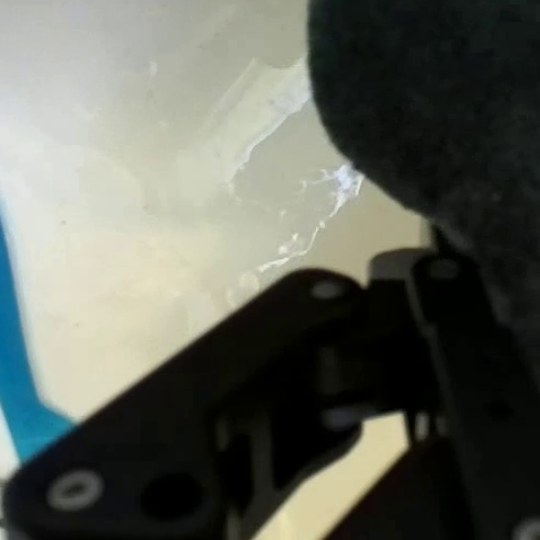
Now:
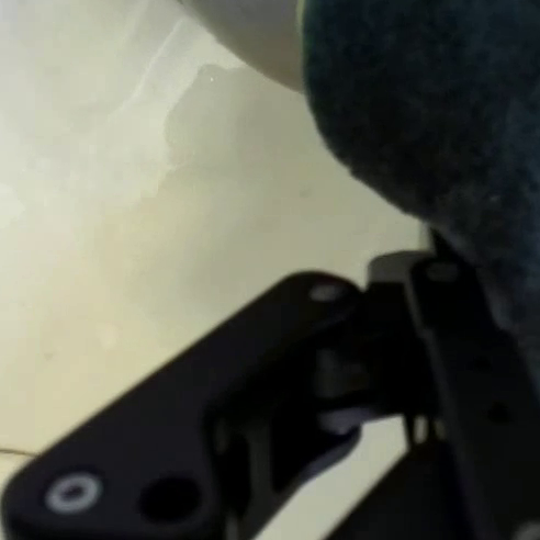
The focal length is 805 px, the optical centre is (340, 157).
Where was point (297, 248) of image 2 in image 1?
hidden
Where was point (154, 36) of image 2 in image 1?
hidden
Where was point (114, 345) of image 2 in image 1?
hidden
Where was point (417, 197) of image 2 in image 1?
on the gripper
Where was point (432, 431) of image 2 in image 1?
on the gripper
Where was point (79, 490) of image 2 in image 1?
on the gripper
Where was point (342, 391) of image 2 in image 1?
on the gripper
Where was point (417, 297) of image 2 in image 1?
on the gripper
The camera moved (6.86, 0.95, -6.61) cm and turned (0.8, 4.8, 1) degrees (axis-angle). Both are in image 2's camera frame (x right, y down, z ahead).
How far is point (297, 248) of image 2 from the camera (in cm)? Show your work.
Match in image 1: hidden, so can't triangulate
Depth by eye ~ 39.8 cm
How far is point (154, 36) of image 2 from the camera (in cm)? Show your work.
Match in image 1: hidden, so can't triangulate
Depth by eye ~ 33.1 cm
